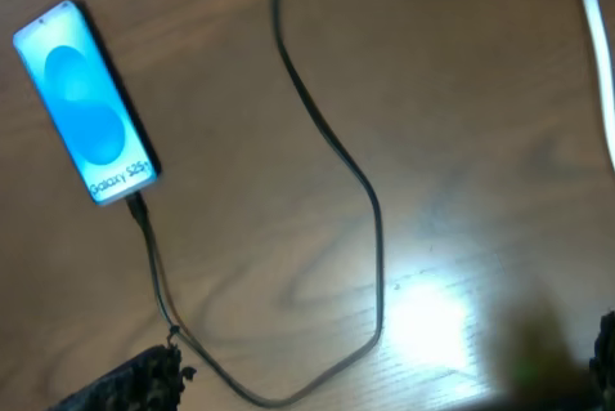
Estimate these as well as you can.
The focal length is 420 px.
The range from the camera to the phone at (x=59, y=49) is 0.342 metres.
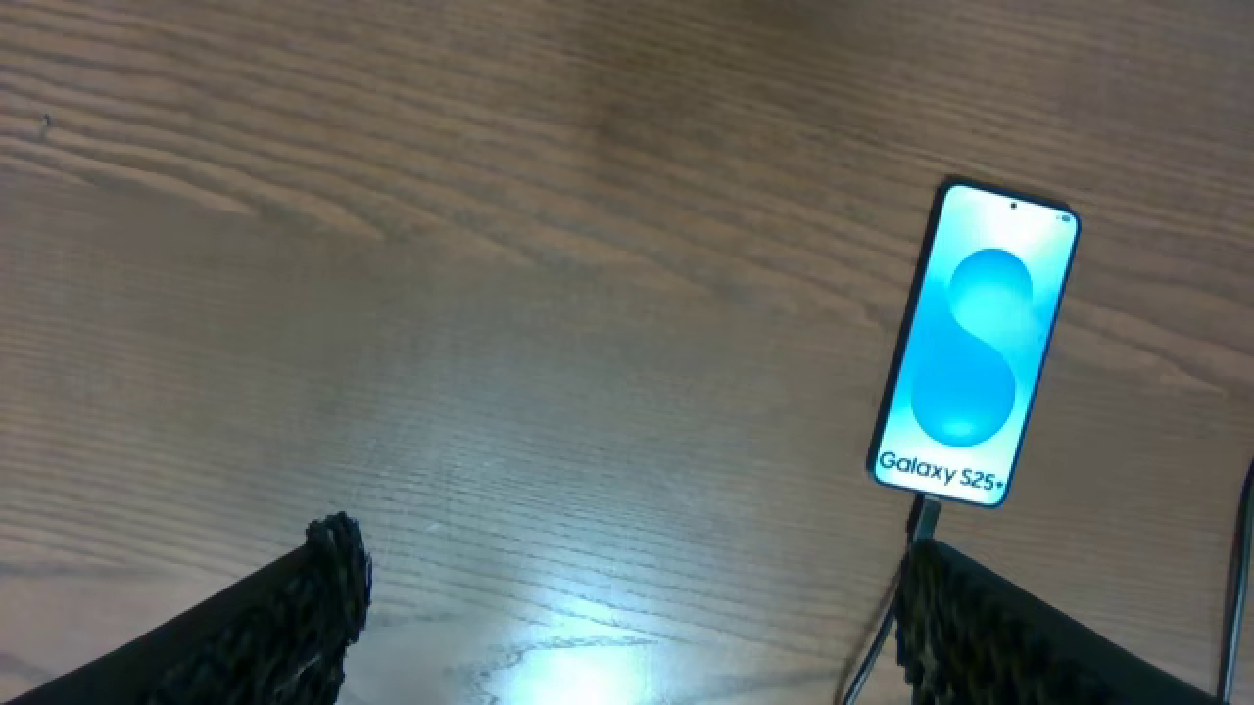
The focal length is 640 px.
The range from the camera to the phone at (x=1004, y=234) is 0.316 metres.
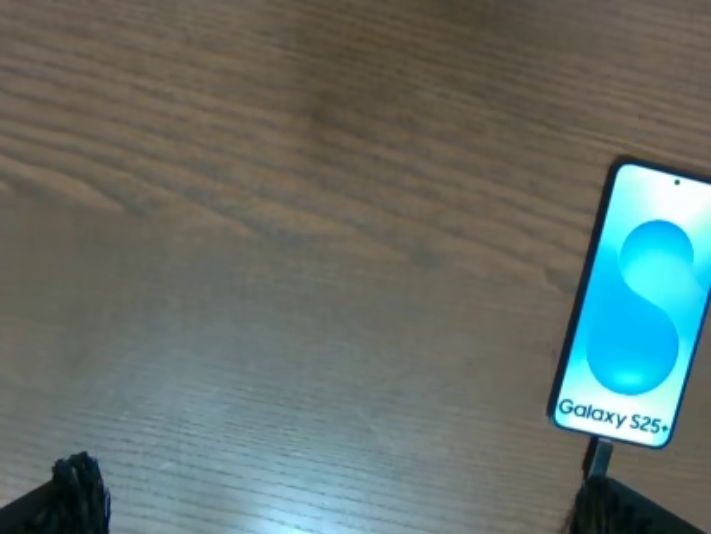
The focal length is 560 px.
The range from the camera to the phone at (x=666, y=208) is 0.316 metres.
